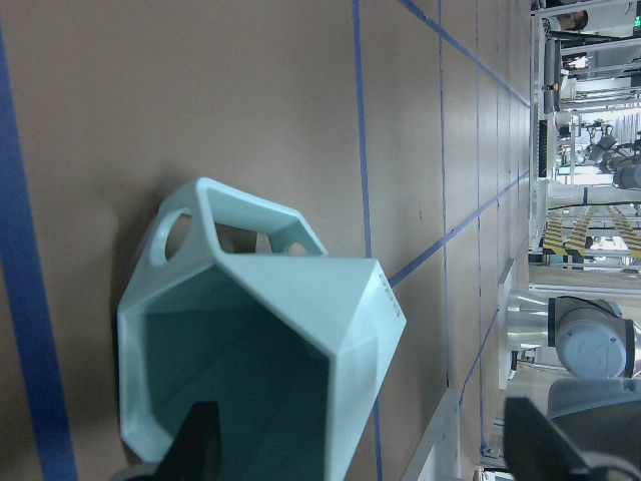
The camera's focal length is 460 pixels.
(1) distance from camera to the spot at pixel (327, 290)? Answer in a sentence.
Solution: It's about 15.5 cm away.
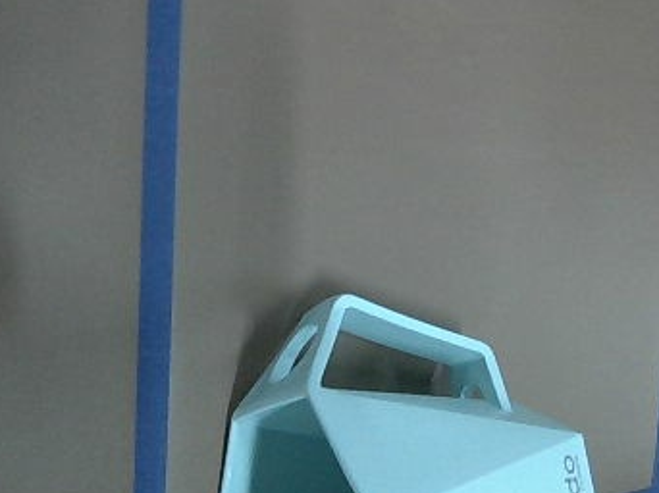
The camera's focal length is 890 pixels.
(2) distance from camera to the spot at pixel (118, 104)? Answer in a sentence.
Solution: It's about 25.7 cm away.
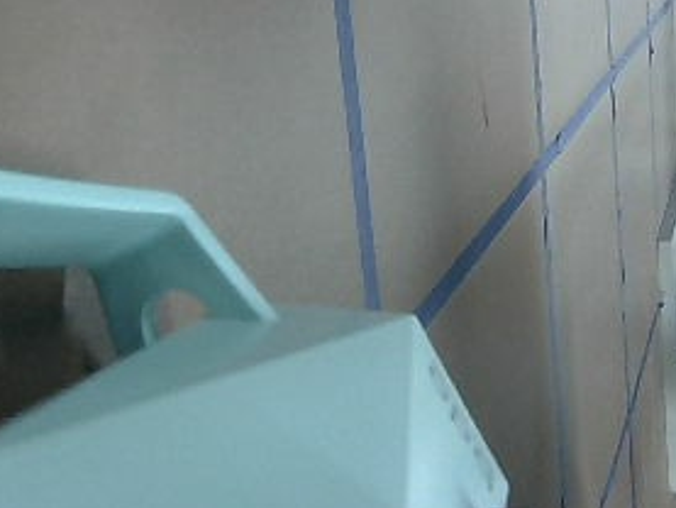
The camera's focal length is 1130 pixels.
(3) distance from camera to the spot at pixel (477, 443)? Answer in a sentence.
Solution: It's about 17.7 cm away.
